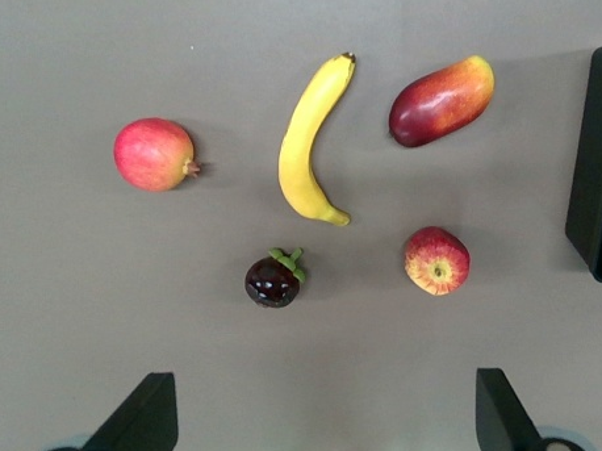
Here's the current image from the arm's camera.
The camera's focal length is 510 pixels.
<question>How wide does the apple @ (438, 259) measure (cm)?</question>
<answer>7.5cm</answer>
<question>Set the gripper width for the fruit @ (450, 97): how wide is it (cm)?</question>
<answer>6.1cm</answer>
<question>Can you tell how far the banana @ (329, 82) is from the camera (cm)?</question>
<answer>52.6cm</answer>
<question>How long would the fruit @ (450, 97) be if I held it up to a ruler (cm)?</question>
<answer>11.5cm</answer>
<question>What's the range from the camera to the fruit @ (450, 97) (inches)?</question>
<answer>19.8in</answer>
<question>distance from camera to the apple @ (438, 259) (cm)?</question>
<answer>54.2cm</answer>
